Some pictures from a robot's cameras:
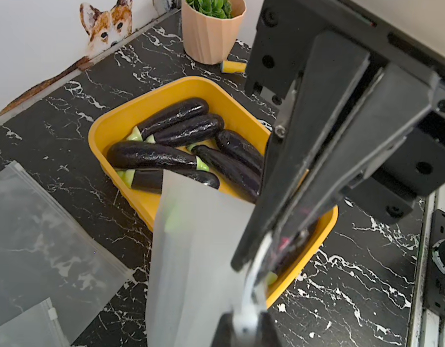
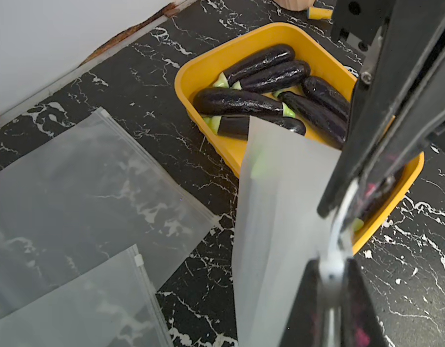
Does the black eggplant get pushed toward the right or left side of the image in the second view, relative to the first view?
Right
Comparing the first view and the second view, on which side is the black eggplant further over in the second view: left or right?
Right
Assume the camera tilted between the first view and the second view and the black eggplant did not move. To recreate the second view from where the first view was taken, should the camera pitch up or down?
Down
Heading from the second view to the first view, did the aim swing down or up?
Up
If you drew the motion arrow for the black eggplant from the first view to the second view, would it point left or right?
Right
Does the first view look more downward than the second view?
No
